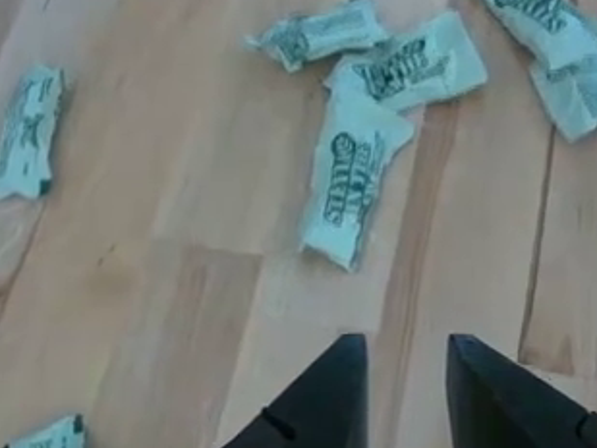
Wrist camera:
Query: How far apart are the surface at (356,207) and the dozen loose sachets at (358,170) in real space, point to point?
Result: 0.013 meters
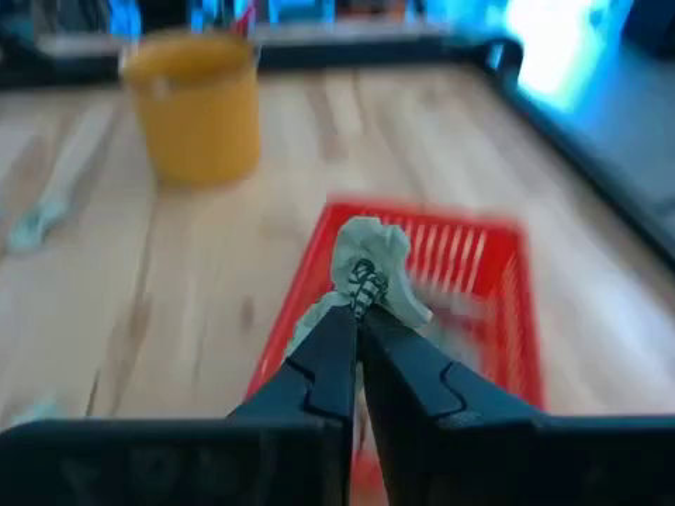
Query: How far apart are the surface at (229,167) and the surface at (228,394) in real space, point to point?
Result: 0.199 meters
